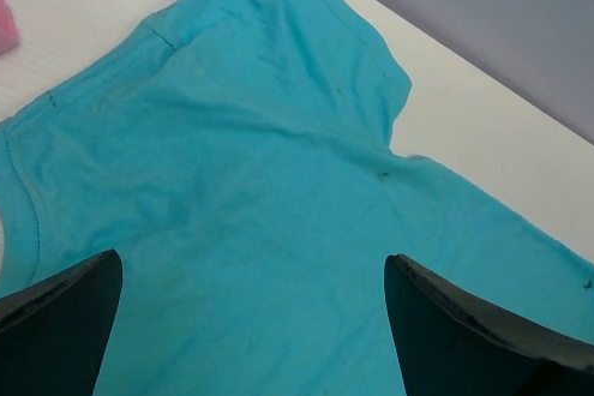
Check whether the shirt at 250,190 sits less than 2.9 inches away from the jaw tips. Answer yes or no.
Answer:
No.
